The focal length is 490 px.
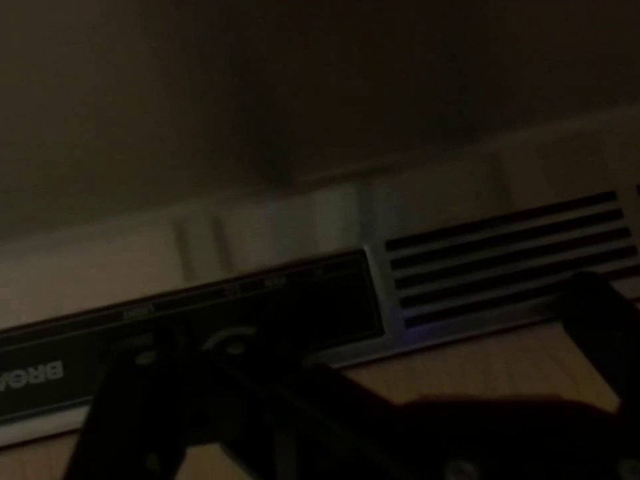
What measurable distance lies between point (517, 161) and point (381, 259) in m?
0.058

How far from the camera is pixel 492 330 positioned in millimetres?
159

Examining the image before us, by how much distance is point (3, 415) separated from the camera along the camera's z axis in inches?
6.42

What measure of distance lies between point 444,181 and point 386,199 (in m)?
0.021

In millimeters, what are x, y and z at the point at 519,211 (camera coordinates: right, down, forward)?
(68, -10, 163)

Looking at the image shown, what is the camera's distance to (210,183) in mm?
162

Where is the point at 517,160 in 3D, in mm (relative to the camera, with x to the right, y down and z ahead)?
(68, -28, 166)

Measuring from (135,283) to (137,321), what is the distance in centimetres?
1.3

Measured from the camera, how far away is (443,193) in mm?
166

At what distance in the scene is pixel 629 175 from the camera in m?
0.163

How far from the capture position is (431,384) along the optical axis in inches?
6.26

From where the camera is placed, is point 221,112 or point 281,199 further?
point 281,199

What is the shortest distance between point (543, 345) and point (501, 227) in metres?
0.041

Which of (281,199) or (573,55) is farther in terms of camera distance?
(281,199)

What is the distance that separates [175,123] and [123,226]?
0.166 ft

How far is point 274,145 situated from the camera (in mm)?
151

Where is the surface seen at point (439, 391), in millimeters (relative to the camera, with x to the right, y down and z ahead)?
(39, 50, 158)

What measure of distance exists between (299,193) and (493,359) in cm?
8.5

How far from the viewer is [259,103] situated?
0.443 ft

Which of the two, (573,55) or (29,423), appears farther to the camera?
(29,423)

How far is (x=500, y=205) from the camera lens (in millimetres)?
164
